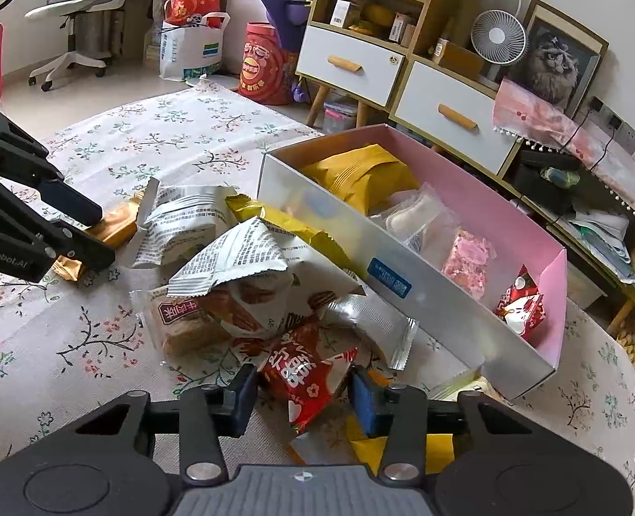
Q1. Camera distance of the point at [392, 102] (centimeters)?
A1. 95.6

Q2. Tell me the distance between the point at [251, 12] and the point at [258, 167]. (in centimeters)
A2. 150.4

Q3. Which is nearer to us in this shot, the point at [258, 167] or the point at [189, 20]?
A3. point at [258, 167]

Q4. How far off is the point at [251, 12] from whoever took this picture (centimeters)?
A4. 130.1

